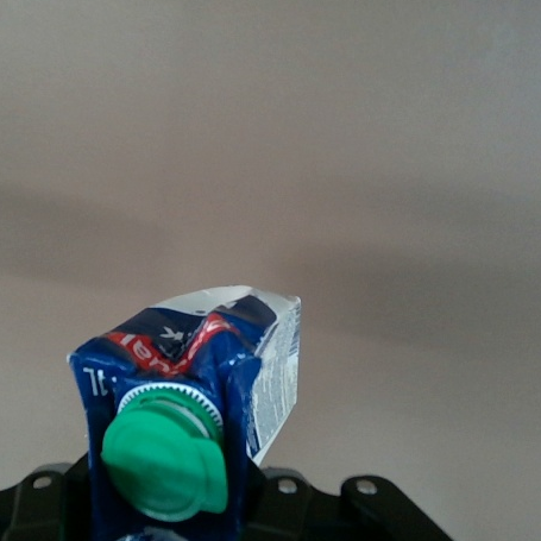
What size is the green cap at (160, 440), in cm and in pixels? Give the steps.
Physical span ≈ 3.5 cm
Endpoints: (155, 389), (170, 520)
Apparent span = √((170 - 155)² + (520 - 389)²) = 132 px
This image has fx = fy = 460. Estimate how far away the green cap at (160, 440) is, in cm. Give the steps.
Distance = focal length · physical span / apparent span = 460 · 3.5 / 132 = 12.2 cm
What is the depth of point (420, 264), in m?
0.51
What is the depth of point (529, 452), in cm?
60.6
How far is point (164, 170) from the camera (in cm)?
50.0
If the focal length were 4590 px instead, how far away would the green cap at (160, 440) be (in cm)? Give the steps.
Distance = focal length · physical span / apparent span = 4590 · 3.5 / 132 = 121.7 cm
